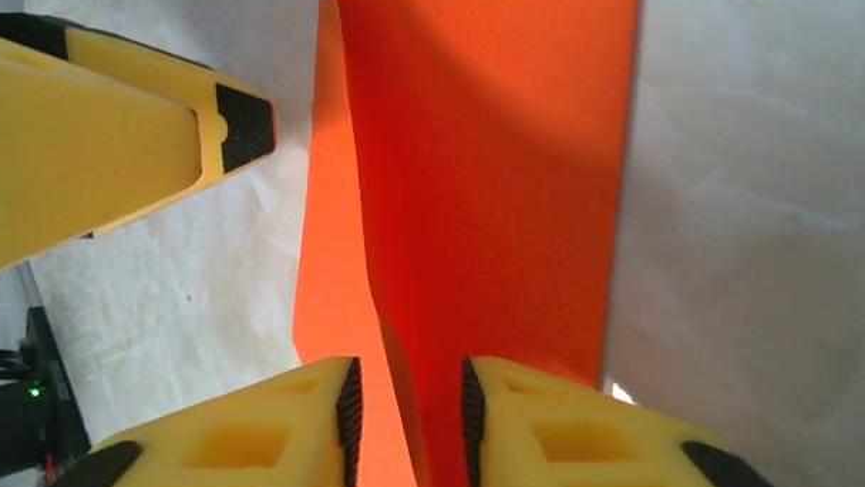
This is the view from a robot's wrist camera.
What forward distance along the approach axis separates the fingertips from the bright orange sheet at [490, 59]? I need it in m.
0.046
quick one: wrist camera frame, up or down for the fingers to point at the bright orange sheet at [490, 59]
up
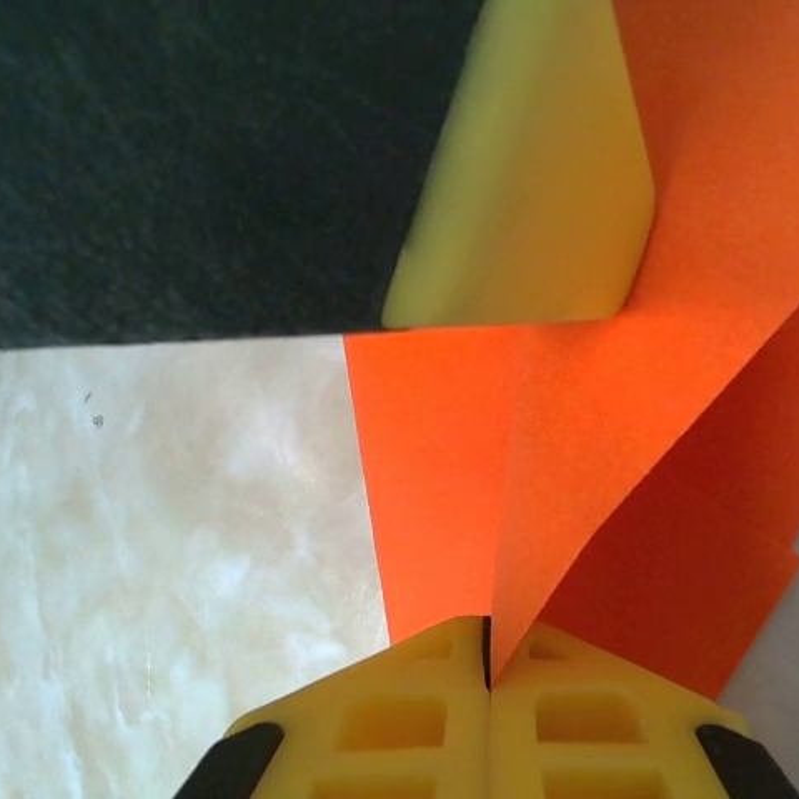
quick one: wrist camera frame, up or down for the fingers to point at the bright orange sheet at [550, 431]
up
